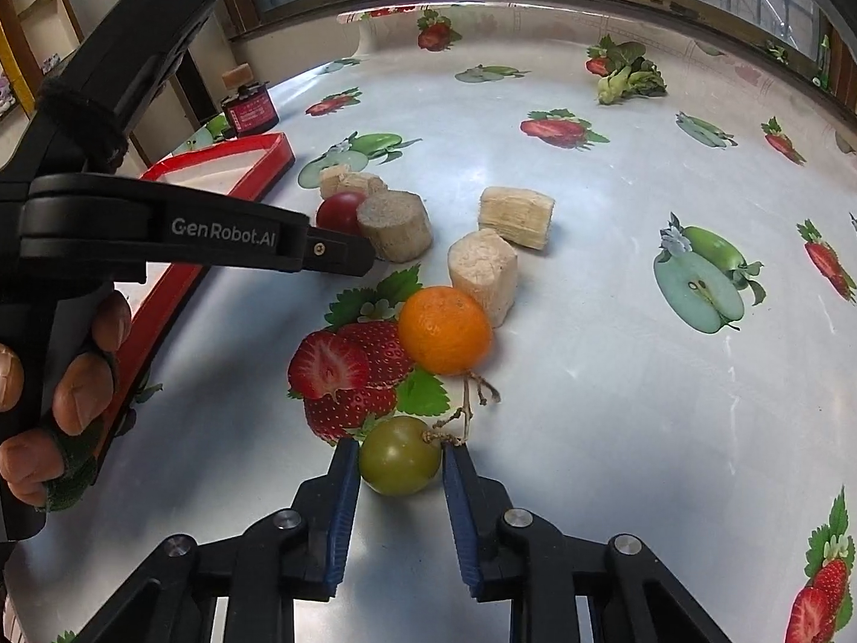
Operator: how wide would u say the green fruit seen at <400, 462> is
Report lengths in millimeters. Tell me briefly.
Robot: The green fruit seen at <400, 462> is roughly 26 mm across.
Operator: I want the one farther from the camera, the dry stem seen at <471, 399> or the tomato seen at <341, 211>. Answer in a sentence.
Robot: Out of the dry stem seen at <471, 399> and the tomato seen at <341, 211>, the one further from the camera is the tomato.
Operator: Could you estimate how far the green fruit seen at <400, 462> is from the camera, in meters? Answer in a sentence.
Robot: From the lens, the green fruit seen at <400, 462> is about 0.112 m away.
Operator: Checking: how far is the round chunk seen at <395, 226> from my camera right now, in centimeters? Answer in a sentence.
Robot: From where the picture was taken, the round chunk seen at <395, 226> is about 16.8 cm away.
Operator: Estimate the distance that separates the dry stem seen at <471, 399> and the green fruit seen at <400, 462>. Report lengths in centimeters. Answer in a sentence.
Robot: Measured point to point, the dry stem seen at <471, 399> and the green fruit seen at <400, 462> are 4.5 cm apart.
